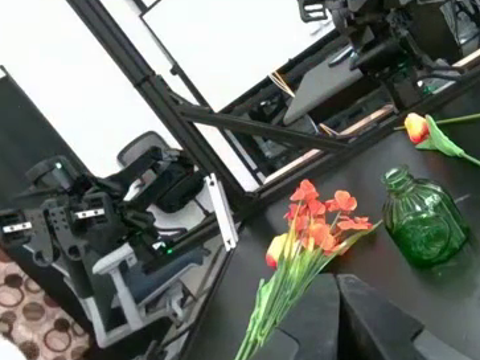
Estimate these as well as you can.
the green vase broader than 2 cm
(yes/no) Yes.
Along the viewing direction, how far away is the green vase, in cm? 36 cm.
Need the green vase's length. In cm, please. 9 cm.
